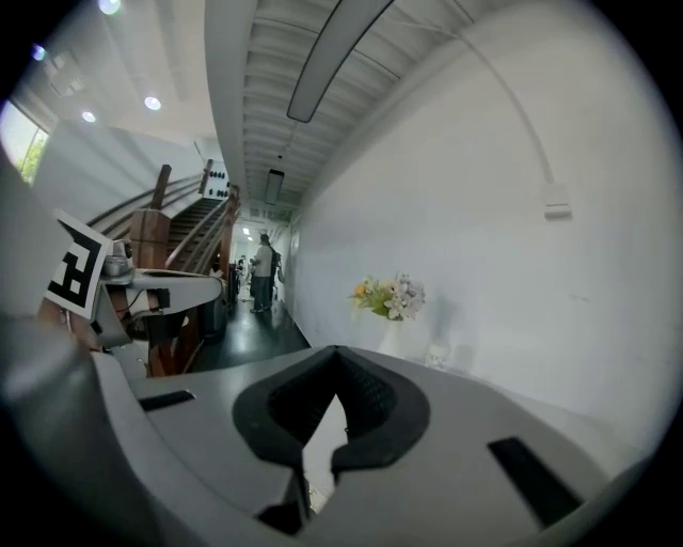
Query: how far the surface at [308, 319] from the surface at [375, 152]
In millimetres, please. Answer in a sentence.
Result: I'd say 2000 mm.
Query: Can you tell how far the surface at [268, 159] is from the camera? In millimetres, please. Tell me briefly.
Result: Around 1999 mm.
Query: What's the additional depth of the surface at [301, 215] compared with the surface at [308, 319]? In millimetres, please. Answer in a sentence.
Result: Depth difference is 916 mm.
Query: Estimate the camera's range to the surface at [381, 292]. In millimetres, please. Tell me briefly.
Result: Estimated at 422 mm.
